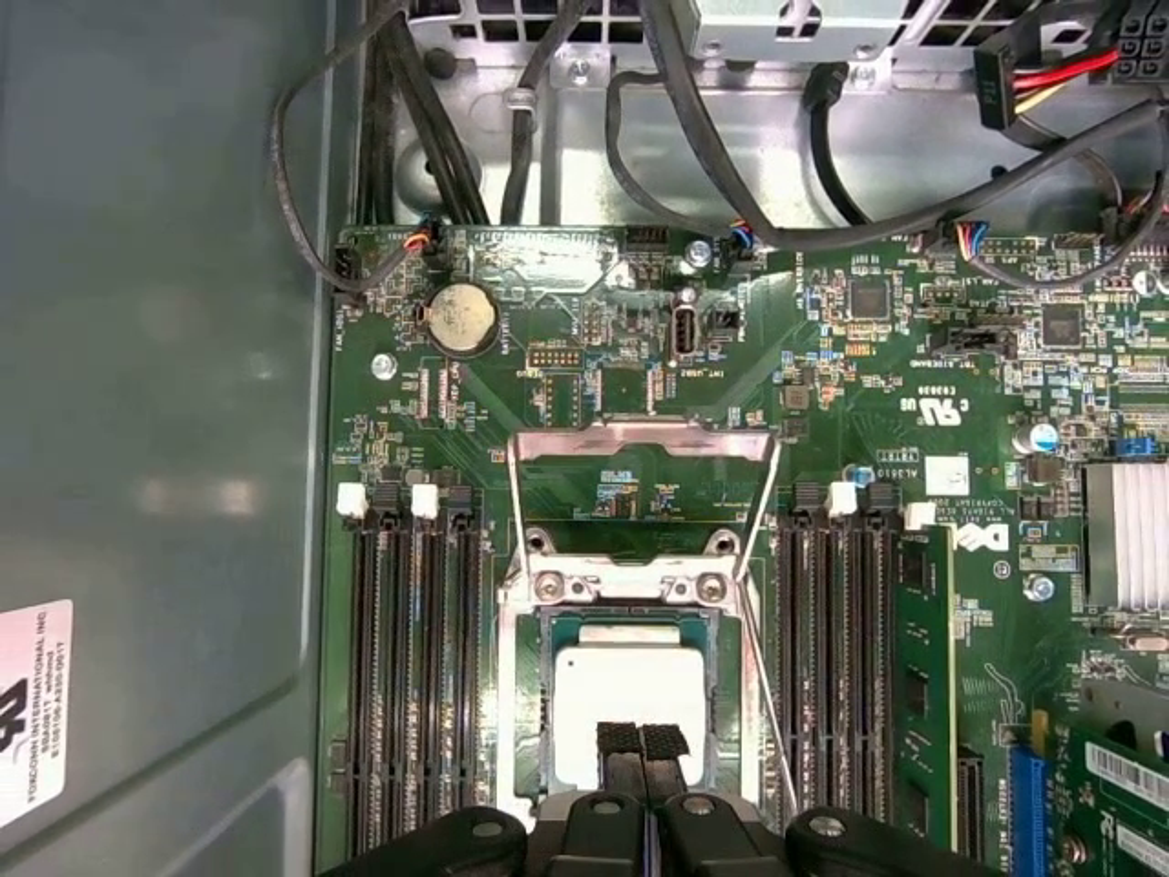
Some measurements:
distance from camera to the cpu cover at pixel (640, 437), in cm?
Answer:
Close to 20.9 cm.
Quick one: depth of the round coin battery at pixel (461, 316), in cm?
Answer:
Its depth is about 21.3 cm.
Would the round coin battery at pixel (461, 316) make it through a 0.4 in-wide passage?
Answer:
no
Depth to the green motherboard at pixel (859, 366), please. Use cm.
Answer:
About 21.7 cm.
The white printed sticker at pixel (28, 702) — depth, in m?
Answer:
Depth: 0.104 m.
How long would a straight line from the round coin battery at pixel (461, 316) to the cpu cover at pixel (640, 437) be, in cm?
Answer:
Best guess: 6.4 cm.
